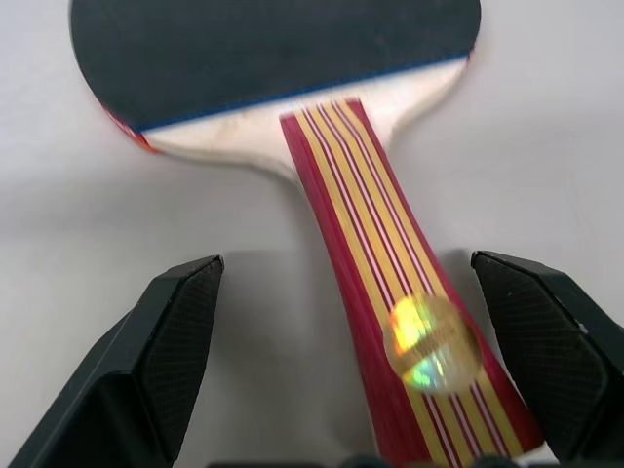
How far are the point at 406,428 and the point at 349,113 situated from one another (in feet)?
0.28

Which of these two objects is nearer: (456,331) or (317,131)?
(456,331)

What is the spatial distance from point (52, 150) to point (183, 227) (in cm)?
5.3

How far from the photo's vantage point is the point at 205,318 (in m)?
0.09

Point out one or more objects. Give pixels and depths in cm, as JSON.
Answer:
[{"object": "table tennis paddle", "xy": [293, 117], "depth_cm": 11.5}]

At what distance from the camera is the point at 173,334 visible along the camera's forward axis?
0.228ft

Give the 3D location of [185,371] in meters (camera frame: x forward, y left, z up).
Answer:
(0.074, 0.024, -0.027)

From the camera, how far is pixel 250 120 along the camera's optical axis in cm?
11.8

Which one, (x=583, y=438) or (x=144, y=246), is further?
(x=144, y=246)

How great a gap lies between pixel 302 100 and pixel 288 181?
2.6 centimetres

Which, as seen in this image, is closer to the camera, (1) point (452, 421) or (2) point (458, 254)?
(1) point (452, 421)

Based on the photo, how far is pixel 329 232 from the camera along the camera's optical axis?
0.312 feet

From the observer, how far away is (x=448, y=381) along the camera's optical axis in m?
0.08

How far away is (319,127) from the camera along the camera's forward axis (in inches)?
4.36

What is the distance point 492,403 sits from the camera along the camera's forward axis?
75 mm

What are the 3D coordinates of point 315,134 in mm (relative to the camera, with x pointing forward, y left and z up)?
(109, -2, 28)

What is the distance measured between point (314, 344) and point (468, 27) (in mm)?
119

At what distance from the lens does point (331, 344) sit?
0.10 meters
